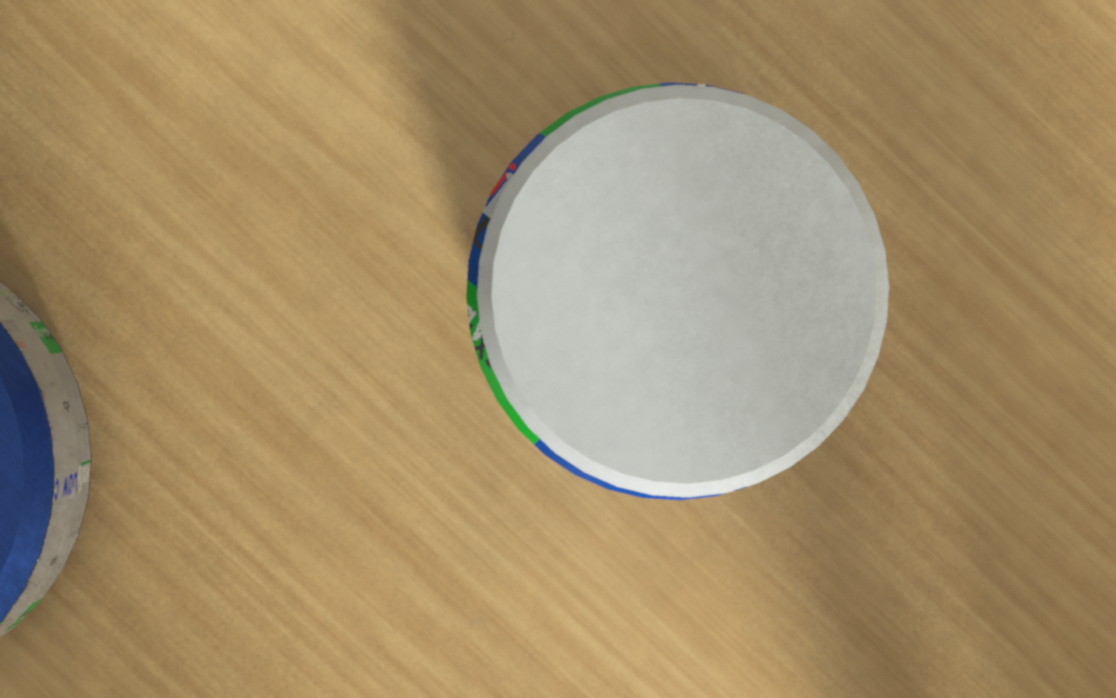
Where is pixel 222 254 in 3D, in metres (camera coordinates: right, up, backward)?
(-0.065, 0.018, -0.361)

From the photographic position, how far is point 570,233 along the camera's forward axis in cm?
24.9

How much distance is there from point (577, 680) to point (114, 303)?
0.382ft

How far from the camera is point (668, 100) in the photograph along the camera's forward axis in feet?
0.816

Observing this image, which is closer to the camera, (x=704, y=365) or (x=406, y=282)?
(x=704, y=365)

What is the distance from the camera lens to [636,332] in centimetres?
25.0

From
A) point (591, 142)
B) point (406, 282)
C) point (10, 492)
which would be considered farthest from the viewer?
point (406, 282)

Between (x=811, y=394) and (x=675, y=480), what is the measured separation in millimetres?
22

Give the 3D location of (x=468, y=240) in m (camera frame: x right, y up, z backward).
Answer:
(-0.017, 0.021, -0.361)

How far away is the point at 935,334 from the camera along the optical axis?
362 millimetres

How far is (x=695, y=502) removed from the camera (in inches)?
14.27

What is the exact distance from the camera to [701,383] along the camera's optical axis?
0.250 metres

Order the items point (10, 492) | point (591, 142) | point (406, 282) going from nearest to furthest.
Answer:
point (591, 142), point (10, 492), point (406, 282)

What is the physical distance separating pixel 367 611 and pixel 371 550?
0.039 feet

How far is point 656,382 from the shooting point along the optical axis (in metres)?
0.250

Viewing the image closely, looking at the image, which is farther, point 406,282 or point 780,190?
point 406,282

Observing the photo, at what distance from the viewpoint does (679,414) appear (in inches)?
9.84

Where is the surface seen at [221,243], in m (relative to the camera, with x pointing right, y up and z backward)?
(-0.066, 0.020, -0.361)

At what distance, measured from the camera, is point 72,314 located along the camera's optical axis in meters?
0.362

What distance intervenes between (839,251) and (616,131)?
34 millimetres

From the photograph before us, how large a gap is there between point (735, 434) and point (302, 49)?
5.89 inches
